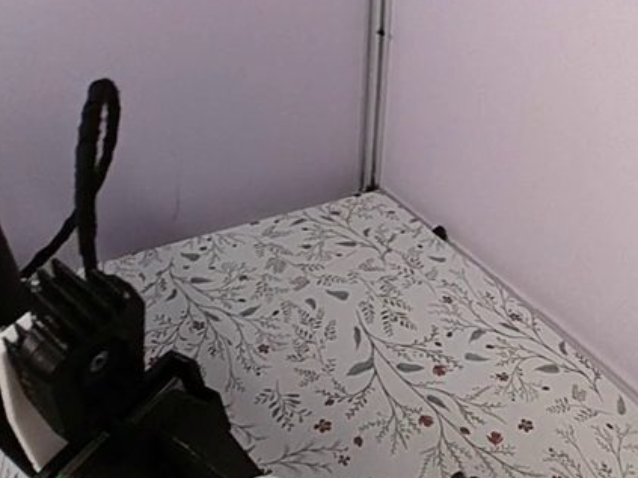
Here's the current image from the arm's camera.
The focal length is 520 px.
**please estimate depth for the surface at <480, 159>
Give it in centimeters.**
70.0

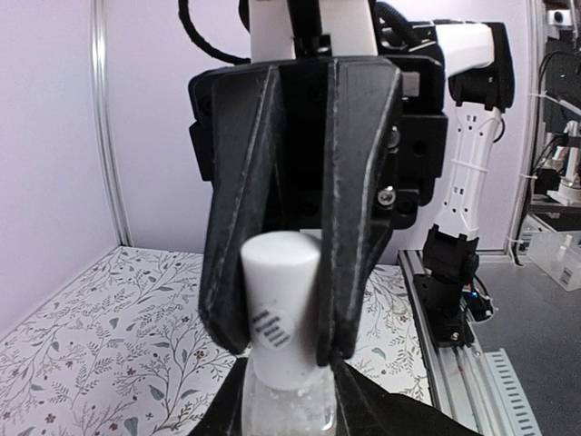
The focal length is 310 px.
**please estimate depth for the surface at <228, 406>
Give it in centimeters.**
6.7

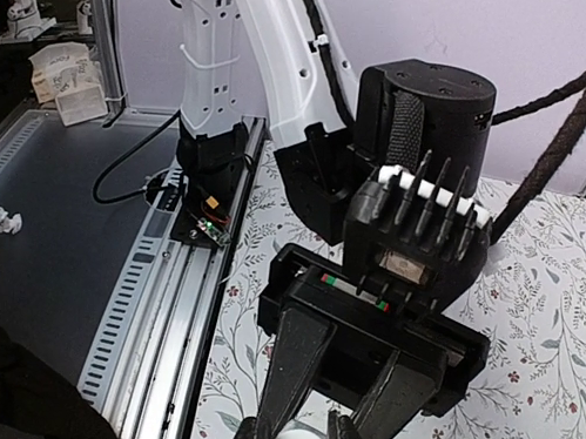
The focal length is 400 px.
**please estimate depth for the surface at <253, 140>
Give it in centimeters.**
70.3

